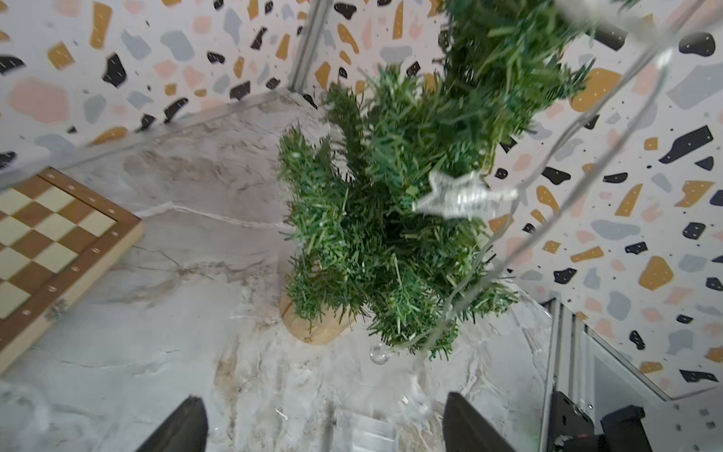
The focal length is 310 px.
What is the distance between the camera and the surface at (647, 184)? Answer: 56 centimeters
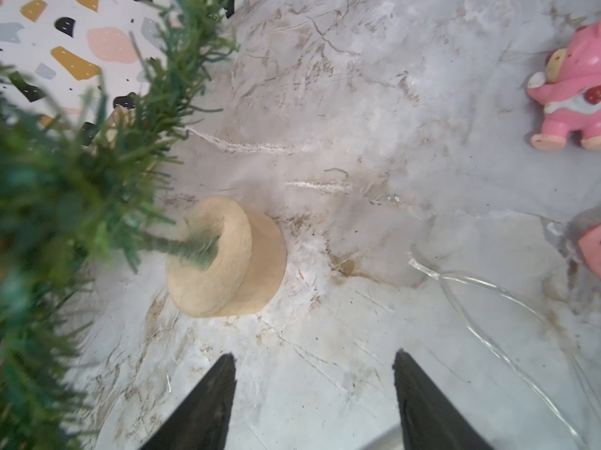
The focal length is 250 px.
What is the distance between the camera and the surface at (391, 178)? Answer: 20 centimeters
